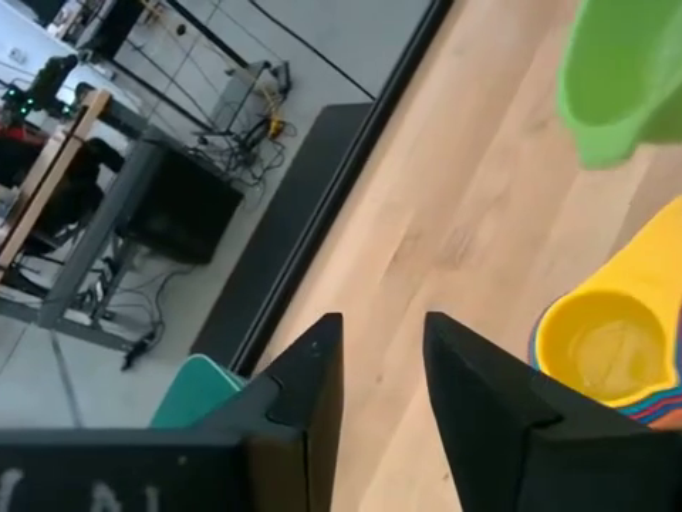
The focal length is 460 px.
> The green measuring cup @ (641, 71) stays put; to reach it, must the smooth yellow plastic measuring cup @ (607, 332) move farther from the camera or closer to it?
closer
> In which vertical direction within the image would the gripper move toward the green measuring cup @ (641, 71)?
up
> Is the green measuring cup @ (641, 71) hovering to the left of the claw?
no
> In the image, does the green measuring cup @ (641, 71) appear up or down from the smooth yellow plastic measuring cup @ (607, 332)?
up
> Which side should the gripper move toward to increase its distance from the smooth yellow plastic measuring cup @ (607, 332)?
left
